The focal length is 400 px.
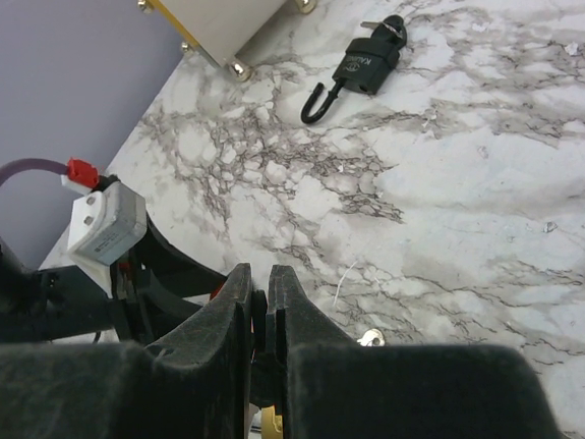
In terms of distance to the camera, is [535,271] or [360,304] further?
[360,304]

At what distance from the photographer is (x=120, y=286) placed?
27.9 centimetres

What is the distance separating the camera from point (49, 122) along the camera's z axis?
65.1 centimetres

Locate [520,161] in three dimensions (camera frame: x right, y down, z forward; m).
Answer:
(0.169, -0.043, 0.300)

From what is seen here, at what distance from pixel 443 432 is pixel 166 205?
1.789 feet

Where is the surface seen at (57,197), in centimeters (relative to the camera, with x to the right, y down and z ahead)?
(-42.2, -4.0, 70.5)

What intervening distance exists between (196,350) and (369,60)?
38.6cm

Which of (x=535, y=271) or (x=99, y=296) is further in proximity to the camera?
(x=99, y=296)

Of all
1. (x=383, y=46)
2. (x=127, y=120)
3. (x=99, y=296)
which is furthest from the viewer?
(x=127, y=120)

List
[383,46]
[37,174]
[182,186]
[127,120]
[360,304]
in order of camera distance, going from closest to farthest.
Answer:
[360,304]
[383,46]
[182,186]
[37,174]
[127,120]

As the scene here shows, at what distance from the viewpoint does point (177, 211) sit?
520mm

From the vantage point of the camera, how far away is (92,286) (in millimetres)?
296

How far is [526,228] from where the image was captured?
0.911 ft

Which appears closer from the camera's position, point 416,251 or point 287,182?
point 416,251

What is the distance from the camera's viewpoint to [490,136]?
321mm

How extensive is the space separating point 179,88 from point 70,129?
0.665 ft

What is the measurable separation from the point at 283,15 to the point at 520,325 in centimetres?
50.9

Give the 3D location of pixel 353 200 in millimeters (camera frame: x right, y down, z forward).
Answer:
(56, -18, 370)

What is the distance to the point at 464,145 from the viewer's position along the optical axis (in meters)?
0.33

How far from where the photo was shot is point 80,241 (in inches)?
9.78

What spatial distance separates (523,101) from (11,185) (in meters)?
0.74

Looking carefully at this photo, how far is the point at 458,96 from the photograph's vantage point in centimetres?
35.4

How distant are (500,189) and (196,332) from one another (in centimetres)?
28.1
